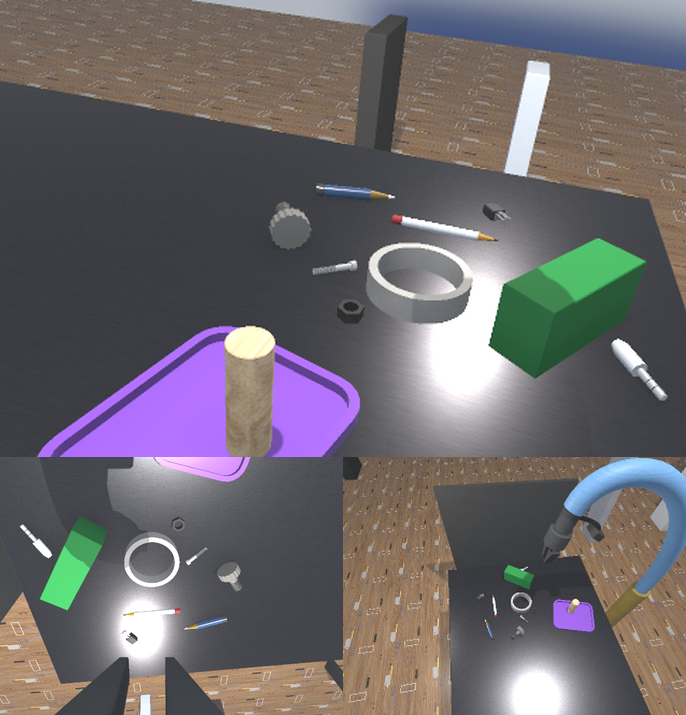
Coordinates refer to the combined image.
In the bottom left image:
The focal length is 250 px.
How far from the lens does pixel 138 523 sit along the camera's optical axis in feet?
1.319

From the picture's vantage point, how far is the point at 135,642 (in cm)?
54.0

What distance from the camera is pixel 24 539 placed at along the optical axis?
15.59 inches

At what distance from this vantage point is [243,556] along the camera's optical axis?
45.4cm

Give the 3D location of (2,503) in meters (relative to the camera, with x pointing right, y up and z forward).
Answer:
(-0.252, 0.122, 0.364)

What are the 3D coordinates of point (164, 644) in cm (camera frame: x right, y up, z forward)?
(-1.5, -12.8, 55.1)

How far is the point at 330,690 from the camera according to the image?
1941mm

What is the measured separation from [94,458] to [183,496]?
0.138 meters

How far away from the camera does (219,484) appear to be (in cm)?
38.3

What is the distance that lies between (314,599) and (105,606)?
417mm

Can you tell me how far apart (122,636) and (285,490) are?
40.0 cm

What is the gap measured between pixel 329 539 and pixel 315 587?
0.101 m

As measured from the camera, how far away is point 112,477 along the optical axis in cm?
36.2

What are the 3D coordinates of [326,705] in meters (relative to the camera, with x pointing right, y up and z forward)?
(1.224, -0.942, 2.048)

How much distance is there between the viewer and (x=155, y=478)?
0.369 m

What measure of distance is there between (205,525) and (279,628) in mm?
298

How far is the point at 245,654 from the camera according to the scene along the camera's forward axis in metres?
0.594

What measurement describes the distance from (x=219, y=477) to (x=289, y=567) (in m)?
0.221
